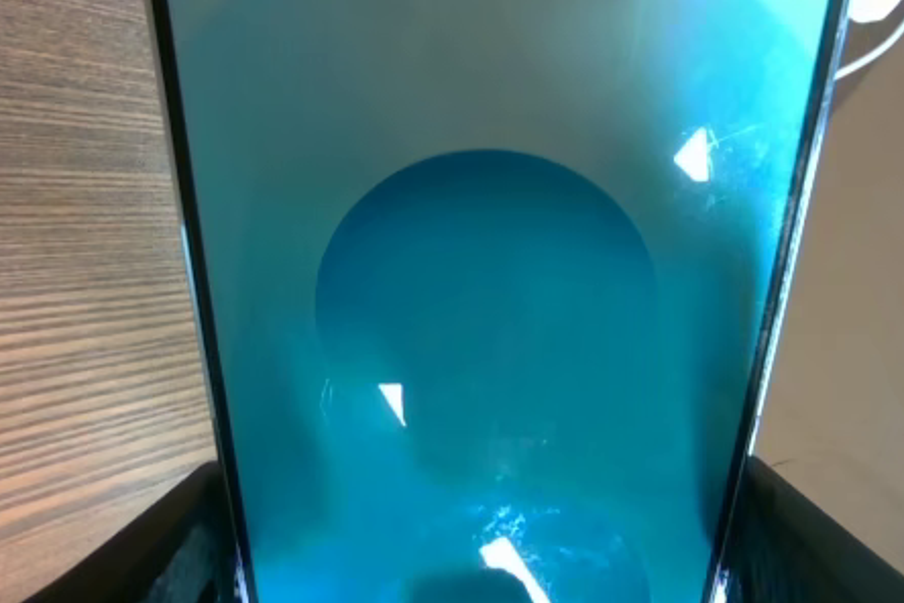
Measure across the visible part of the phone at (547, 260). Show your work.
Physical size ≈ 7.0 cm
Endpoints: (188, 260), (791, 260)
Size in pixels = 791 - 188 = 603 px
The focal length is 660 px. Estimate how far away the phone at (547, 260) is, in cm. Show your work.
Depth = focal length × physical size / size in pixels = 660 × 7.0 / 603 = 7.7 cm
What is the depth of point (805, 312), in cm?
79.7
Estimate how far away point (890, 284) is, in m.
0.748
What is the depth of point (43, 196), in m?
0.179
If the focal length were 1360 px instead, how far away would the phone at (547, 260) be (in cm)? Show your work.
Depth = focal length × physical size / size in pixels = 1360 × 7.0 / 603 = 15.8 cm
